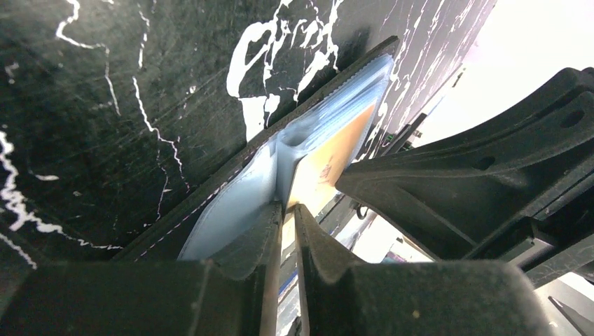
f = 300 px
Which of the spot at pixel (223, 119) and the spot at pixel (274, 209) is at the front, depth-wise?

spot at pixel (223, 119)

Which of the spot at pixel (188, 86) and the spot at pixel (349, 211) is at the front, depth-wise?

spot at pixel (188, 86)

Which of the spot at pixel (423, 132) and the spot at pixel (331, 246) is at the front, depth-wise?

spot at pixel (331, 246)

Check whether the distance from the camera to the spot at pixel (388, 210) exceeds 30 cm.

no

how far away is the spot at pixel (331, 246) from the spot at pixel (388, 210)
[cm] Digits only.

10.0

Measure how far the spot at pixel (274, 209) and the spot at pixel (188, 86) are from each other. [cm] Digits only.

7.2

Distance of the spot at pixel (349, 211) relative to the spot at pixel (423, 132)? [cm] Digits only.

27.2

